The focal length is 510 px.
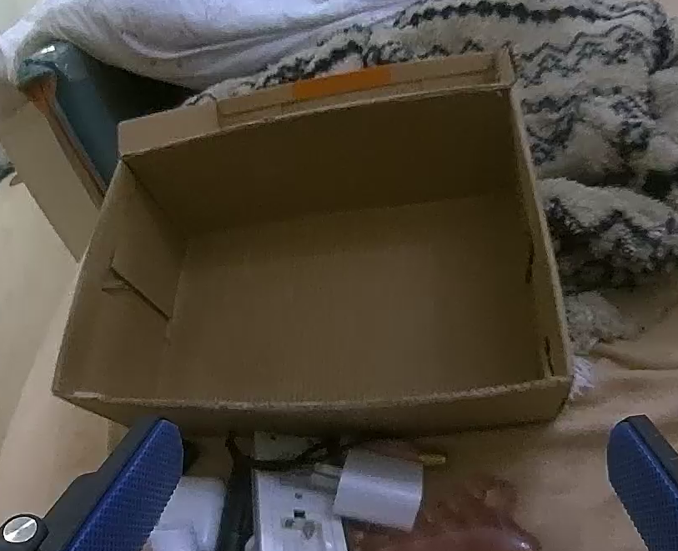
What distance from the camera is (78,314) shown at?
301 millimetres

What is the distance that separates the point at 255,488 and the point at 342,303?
0.148 metres

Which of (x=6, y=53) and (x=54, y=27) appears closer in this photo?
(x=54, y=27)

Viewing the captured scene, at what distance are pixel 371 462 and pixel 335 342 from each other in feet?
0.337

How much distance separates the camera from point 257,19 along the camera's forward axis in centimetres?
63.2

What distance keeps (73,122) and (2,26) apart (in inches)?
115.23

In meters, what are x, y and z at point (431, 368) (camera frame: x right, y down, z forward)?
(0.057, 0.058, 0.315)

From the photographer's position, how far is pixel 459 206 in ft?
1.220

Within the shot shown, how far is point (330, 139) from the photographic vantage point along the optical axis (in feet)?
1.094

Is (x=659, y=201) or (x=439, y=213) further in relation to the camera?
(x=439, y=213)

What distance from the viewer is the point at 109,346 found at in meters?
0.326

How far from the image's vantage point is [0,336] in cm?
133.7

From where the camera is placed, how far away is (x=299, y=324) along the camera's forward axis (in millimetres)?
363

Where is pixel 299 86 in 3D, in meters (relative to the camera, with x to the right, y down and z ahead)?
(-0.042, -0.189, 0.490)

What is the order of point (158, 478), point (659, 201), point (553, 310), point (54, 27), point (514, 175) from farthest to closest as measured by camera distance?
1. point (54, 27)
2. point (514, 175)
3. point (659, 201)
4. point (553, 310)
5. point (158, 478)

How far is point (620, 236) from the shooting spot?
0.284 metres

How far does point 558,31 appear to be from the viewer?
1.482 ft

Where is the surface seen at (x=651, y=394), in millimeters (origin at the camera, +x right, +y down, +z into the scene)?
(181, 71, 254)

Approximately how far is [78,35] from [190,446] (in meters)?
0.567

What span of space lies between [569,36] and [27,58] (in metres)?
0.666

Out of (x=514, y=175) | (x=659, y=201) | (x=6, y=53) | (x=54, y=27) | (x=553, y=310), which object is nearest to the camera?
(x=553, y=310)

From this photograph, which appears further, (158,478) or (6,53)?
(6,53)

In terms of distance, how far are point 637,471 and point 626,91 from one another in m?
0.393
